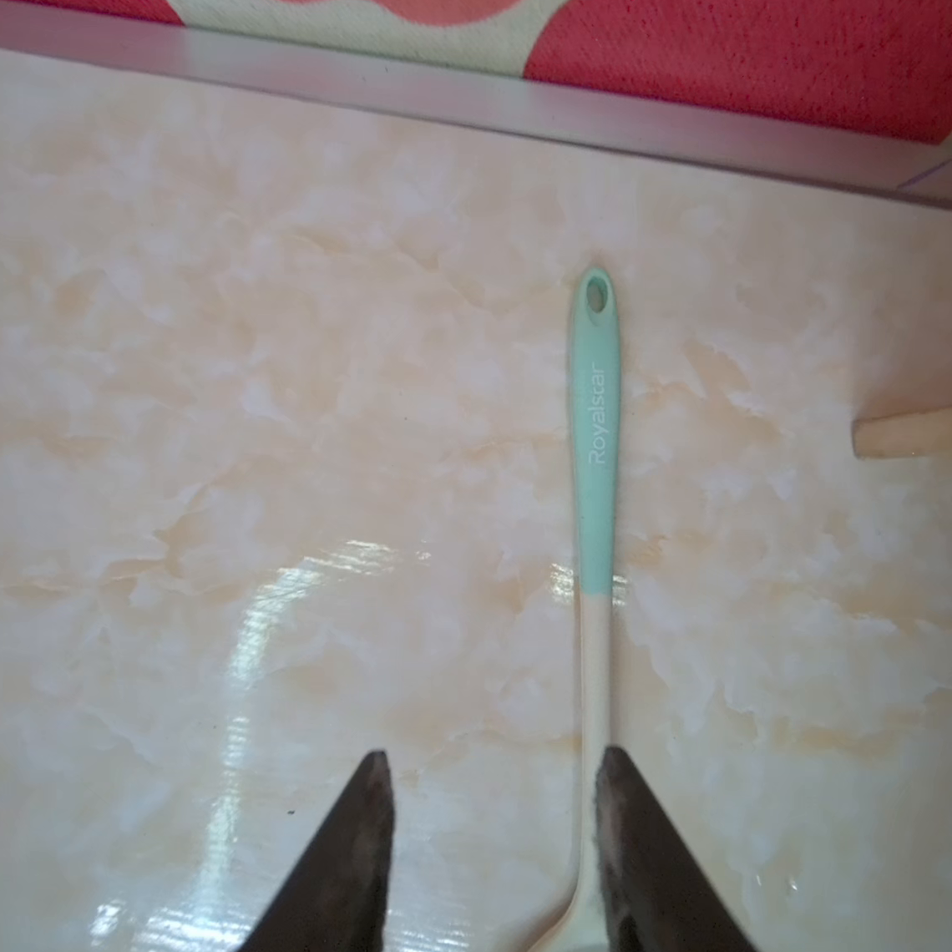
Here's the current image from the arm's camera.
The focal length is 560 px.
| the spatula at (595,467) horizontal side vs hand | Right |
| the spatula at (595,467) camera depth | 214 mm |
